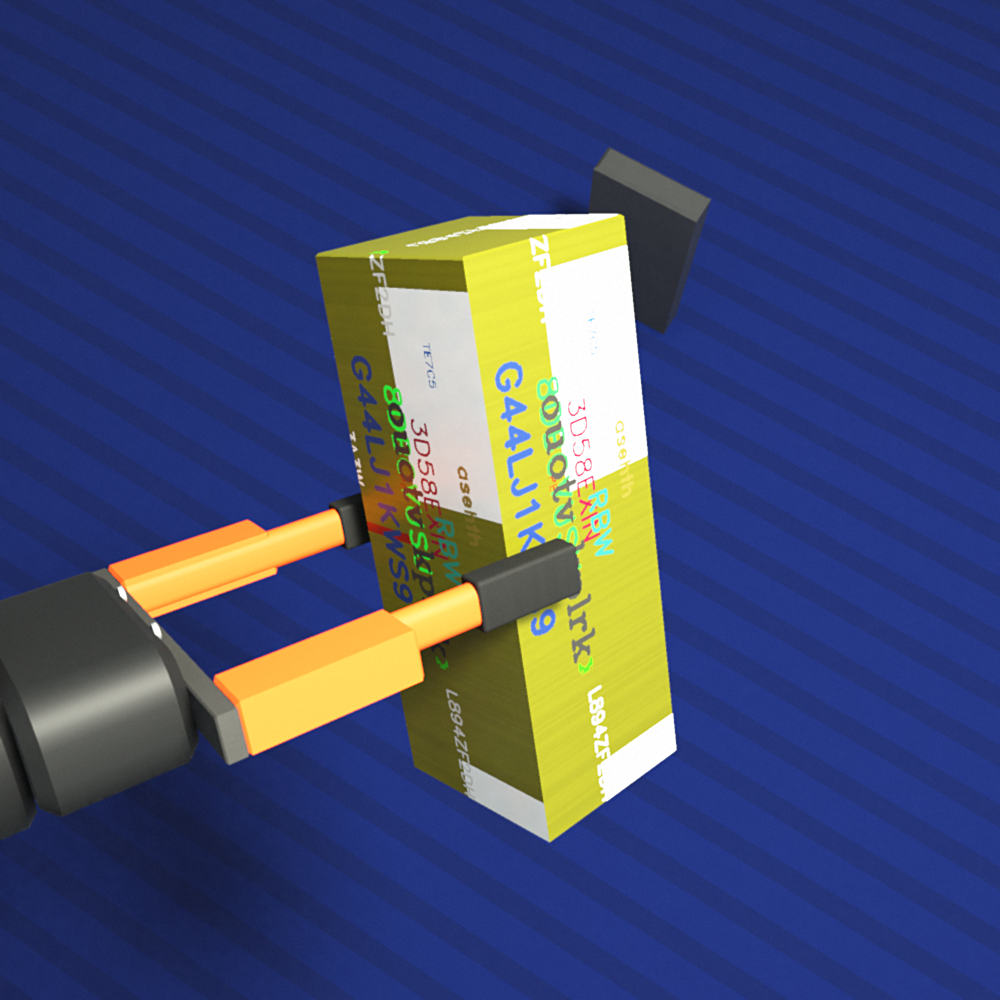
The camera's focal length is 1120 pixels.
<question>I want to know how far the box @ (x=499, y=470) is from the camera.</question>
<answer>322 mm.</answer>
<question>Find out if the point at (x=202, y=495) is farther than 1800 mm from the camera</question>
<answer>No.</answer>
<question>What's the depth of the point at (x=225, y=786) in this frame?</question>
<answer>1248 mm.</answer>
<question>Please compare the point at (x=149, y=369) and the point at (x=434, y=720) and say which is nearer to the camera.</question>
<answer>The point at (x=434, y=720).</answer>
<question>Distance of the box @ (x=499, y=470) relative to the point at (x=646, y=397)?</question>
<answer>1090 mm.</answer>
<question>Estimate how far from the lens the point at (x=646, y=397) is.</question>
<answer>1390 mm.</answer>
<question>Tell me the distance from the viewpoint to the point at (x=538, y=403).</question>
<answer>328 mm.</answer>
